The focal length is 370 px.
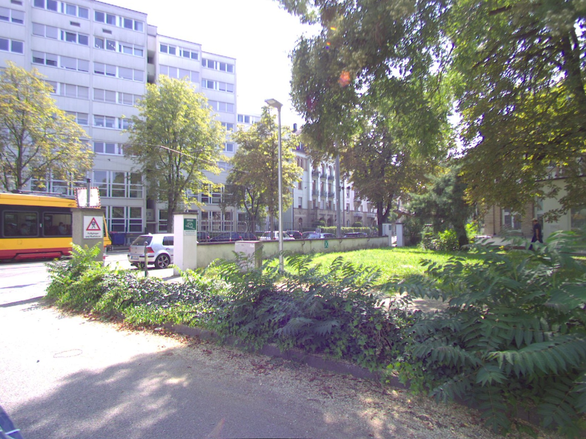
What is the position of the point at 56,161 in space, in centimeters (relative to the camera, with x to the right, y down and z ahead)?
(-1940, -465, 2893)

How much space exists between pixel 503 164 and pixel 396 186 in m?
20.6

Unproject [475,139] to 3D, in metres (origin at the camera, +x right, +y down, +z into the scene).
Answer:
(5.44, -2.31, 11.21)

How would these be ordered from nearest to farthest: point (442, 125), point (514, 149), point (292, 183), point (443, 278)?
1. point (442, 125)
2. point (443, 278)
3. point (514, 149)
4. point (292, 183)

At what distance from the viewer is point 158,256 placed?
46.6ft

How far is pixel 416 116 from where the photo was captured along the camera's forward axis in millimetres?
4930

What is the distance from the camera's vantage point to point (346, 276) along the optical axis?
8874 millimetres

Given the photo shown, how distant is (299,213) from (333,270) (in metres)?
55.4

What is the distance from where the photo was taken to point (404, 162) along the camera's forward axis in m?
30.2

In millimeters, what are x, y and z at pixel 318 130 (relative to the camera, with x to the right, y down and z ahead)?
(440, -1518, 6417)

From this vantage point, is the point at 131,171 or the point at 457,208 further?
the point at 131,171

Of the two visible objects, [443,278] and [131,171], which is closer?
[443,278]

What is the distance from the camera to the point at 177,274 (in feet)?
34.9

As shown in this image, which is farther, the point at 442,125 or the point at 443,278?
the point at 443,278

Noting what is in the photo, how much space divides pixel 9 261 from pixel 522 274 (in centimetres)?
2136

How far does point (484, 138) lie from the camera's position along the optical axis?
36.2 ft

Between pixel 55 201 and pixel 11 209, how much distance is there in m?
2.04

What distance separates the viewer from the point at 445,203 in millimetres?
19826

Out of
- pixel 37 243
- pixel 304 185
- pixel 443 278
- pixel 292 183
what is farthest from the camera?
pixel 304 185

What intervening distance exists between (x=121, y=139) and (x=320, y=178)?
4017 cm

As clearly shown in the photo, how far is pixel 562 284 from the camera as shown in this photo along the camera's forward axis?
7.40 m

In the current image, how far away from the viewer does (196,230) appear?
11.3m

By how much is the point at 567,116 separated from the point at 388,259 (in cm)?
644
